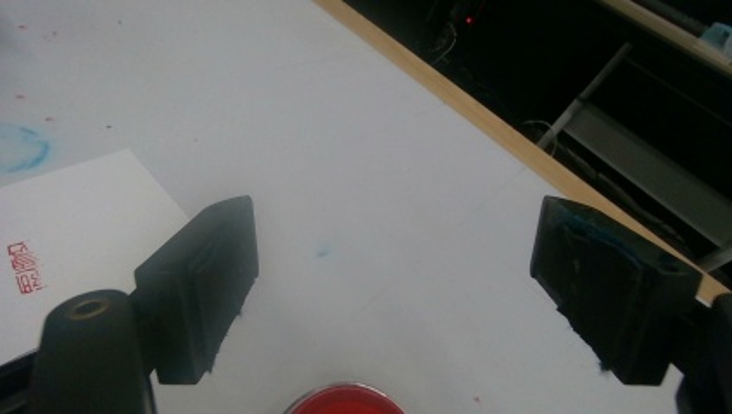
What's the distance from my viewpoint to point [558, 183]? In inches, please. 17.3 inches.
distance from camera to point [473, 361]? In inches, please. 9.3 inches.
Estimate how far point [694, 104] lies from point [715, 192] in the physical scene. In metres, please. 0.331 metres.
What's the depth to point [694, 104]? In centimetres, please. 127.6 centimetres.
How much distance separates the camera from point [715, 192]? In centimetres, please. 133.6 centimetres.
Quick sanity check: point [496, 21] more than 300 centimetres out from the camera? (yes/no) No.
